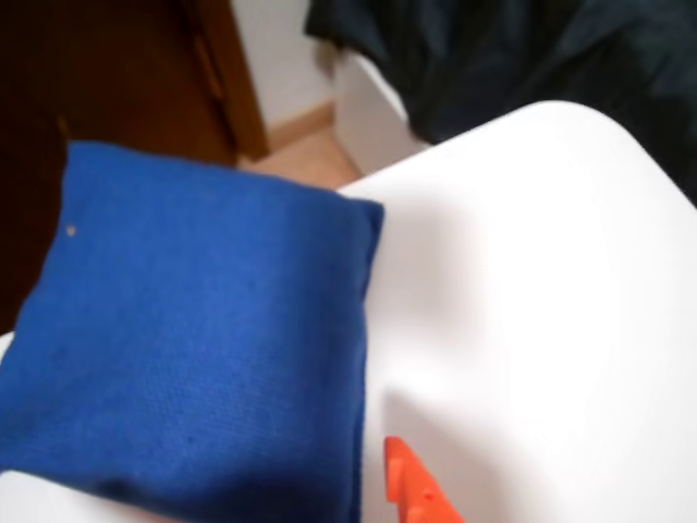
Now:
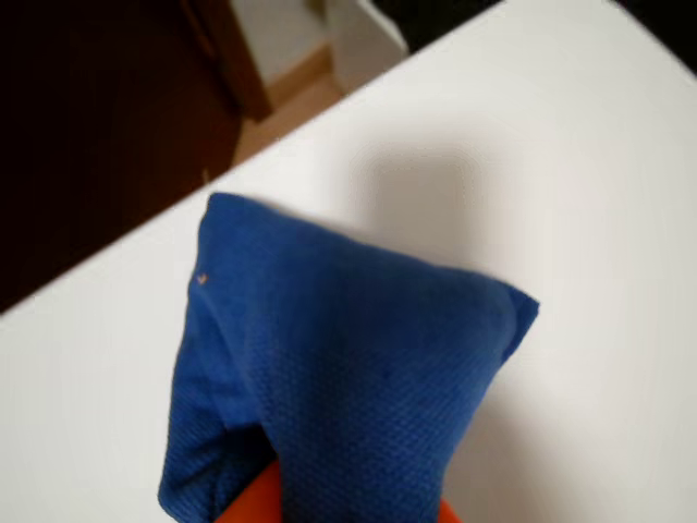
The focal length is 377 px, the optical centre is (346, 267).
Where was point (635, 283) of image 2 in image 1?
[653, 414]
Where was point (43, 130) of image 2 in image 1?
[22, 125]
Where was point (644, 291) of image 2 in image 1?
[661, 424]
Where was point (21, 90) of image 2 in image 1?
[7, 82]
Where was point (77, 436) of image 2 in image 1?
out of view
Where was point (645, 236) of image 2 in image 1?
[665, 361]
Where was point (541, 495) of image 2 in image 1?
out of view
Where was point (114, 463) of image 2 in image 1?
out of view
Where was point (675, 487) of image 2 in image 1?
out of view
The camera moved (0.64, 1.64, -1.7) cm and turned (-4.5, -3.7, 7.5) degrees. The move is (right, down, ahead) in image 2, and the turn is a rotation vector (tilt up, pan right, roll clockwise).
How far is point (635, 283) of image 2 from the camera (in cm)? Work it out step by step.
Same point in image 1: (653, 414)
Lens distortion: small
Without the rotation = (653, 414) rotated by (4.5, 3.7, -7.5) degrees = (703, 345)
Parallax in x = 703 - 635 = 68 px
Pixels from centre = 703 - 346 = 357 px
Depth = (focal length * move right - pixels from centre * move ahead) / parallax = (377 * 0.64 - 357 * (-1.7)) / 68 = (241.28 - (-606.9)) / 68 = 848.18 / 68 = 12.5 cm
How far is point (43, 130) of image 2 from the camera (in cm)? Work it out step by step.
Same point in image 1: (22, 125)
Lens distortion: small
Without the rotation = (22, 125) rotated by (4.5, 3.7, -7.5) degrees = (37, 140)
Parallax in y = 140 - 130 = 10 px
Pixels from centre = 140 - 267 = -127 px
Depth = (focal length * move down - pixels from centre * move ahead) / parallax = (377 * 1.64 - (-127) * (-1.7)) / 10 = (618.28 - 215.9) / 10 = 402.38 / 10 = 40.2 cm
